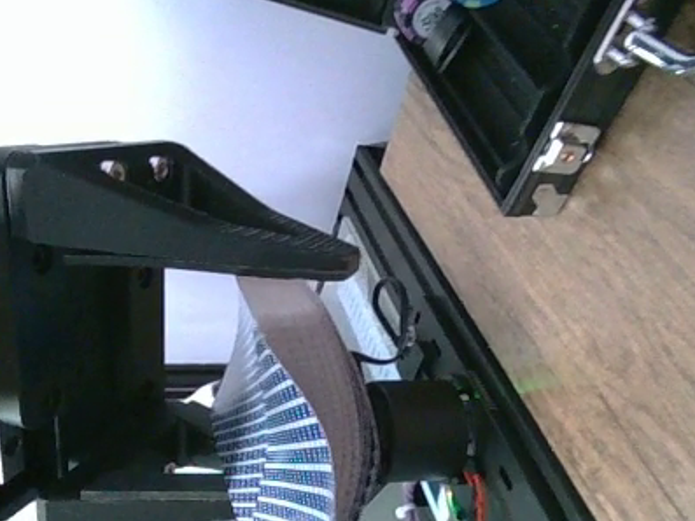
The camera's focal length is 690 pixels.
which of the spot at [478, 111] and the spot at [331, 219] does the camera see from farther away
a) the spot at [478, 111] b) the spot at [331, 219]

b) the spot at [331, 219]

Estimate depth: the spot at [210, 2].
a) 325 millimeters b) 876 millimeters c) 1439 millimeters d) 534 millimeters

d) 534 millimeters

What is the direct line distance between the spot at [613, 312] and the spot at [81, 518]?
a) 104 millimeters b) 253 millimeters c) 162 millimeters

b) 253 millimeters

Camera-to-spot at [613, 312] range?
a) 150 millimeters b) 69 millimeters c) 32 millimeters d) 326 millimeters

d) 326 millimeters

Which of the spot at [494, 228] and the spot at [291, 70] is the camera farther from?
a) the spot at [291, 70] b) the spot at [494, 228]

a) the spot at [291, 70]

Work out how far the spot at [81, 518] is from the camera's viewpoint.
a) 173 millimeters b) 85 millimeters

a) 173 millimeters

How far apart, point to point, are the spot at [210, 2] and the spot at [291, 70]?
a) 85 millimeters b) 52 millimeters

a) 85 millimeters

